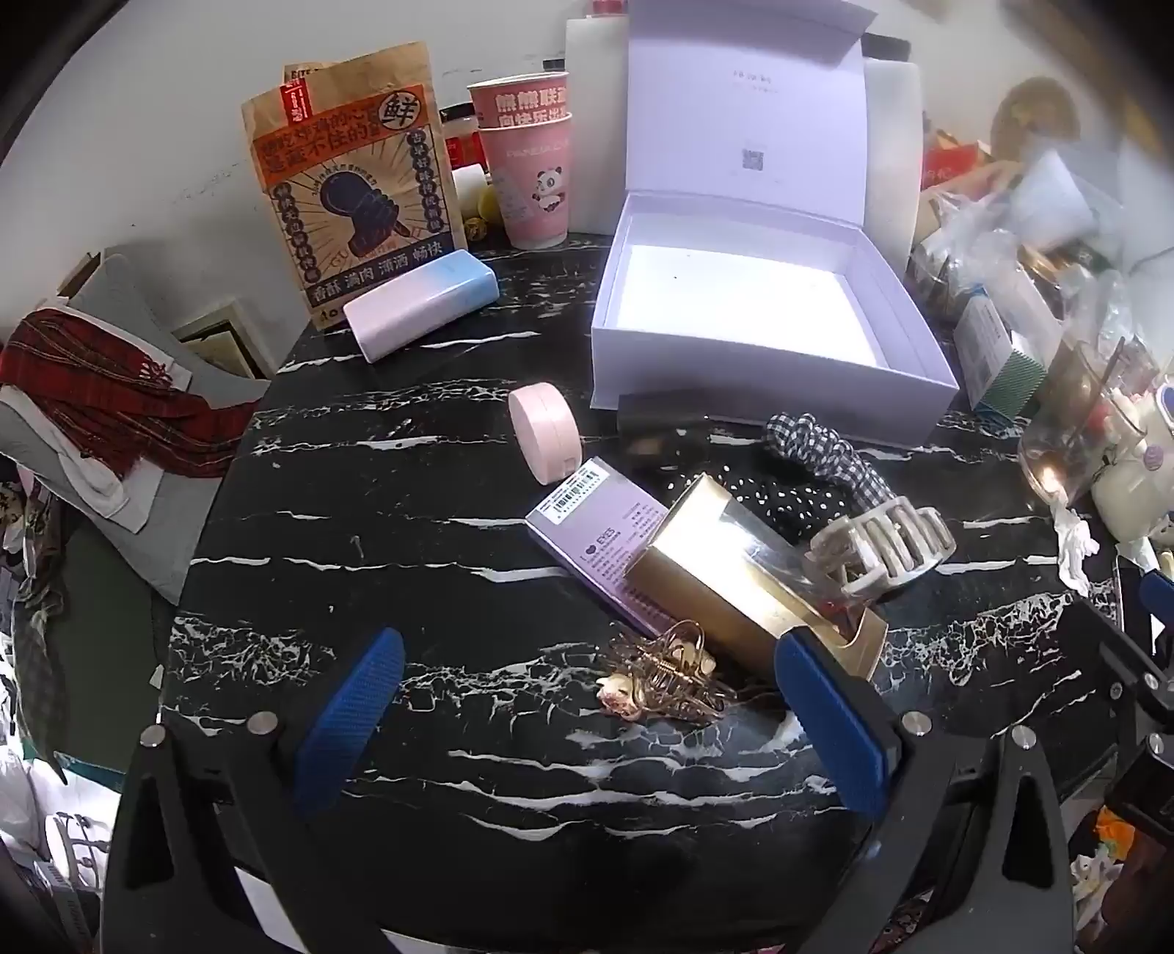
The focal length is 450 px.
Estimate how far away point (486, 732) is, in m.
0.175
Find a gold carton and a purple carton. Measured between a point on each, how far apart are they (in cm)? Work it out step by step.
Gold carton: at (741, 580), depth ≈ 14.4 cm
Purple carton: at (598, 525), depth ≈ 20.9 cm
Gap in the image plane ≈ 4.9 cm
Depth gap = 20.9 − 14.4 = 6.5 cm
Total distance = √(gap in the image plane² + depth gap²) = √(4.9² + 6.5²) = 8.1 cm
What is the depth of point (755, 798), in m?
0.150
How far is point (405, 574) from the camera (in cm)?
21.8
